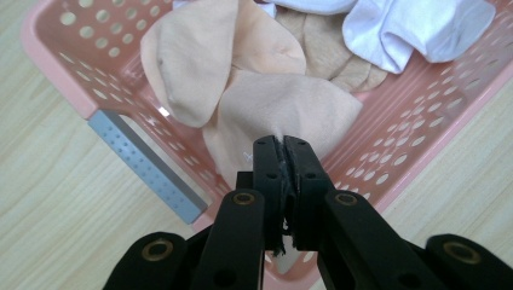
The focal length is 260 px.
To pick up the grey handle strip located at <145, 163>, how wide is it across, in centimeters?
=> I'd put it at 1.4 centimeters.
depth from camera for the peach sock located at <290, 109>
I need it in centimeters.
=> 14.7 centimeters, roughly.
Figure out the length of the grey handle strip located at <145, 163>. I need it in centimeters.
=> I'd say 7.7 centimeters.
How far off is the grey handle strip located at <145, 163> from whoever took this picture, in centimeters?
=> Roughly 13.8 centimeters.
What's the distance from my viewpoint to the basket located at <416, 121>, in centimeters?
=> Close to 17.1 centimeters.
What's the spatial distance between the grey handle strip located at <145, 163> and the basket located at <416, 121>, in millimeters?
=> About 168 millimeters, straight-line.
